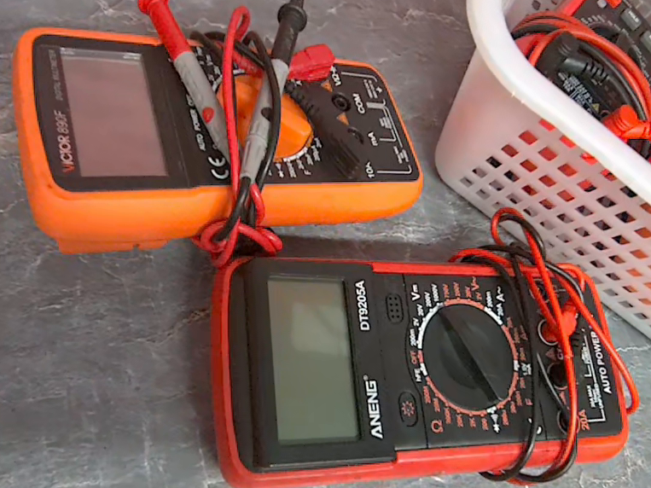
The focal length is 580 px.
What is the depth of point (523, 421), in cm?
24.5
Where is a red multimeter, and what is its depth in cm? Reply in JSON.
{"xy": [379, 375], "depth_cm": 23.3}
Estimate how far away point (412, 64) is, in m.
0.334
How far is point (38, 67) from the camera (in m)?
0.213
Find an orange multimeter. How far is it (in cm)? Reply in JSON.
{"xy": [123, 158], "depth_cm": 21.1}
